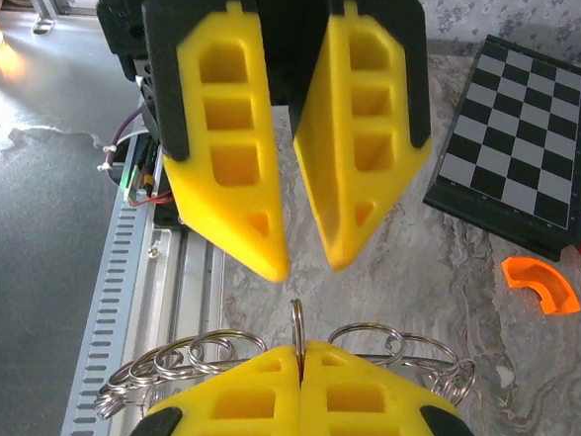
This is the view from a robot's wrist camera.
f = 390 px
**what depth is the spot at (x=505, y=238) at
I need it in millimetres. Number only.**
475

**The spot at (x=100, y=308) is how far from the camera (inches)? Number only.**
15.4

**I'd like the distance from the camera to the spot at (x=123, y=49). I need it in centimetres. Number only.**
12.1

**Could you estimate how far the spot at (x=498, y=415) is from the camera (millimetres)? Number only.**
370

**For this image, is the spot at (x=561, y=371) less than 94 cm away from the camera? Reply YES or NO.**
YES

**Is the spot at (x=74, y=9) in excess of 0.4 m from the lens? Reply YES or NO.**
YES

